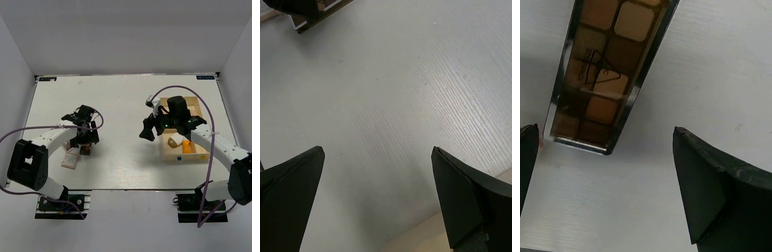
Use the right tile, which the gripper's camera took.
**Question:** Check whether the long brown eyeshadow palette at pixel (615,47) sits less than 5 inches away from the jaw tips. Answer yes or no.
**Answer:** yes

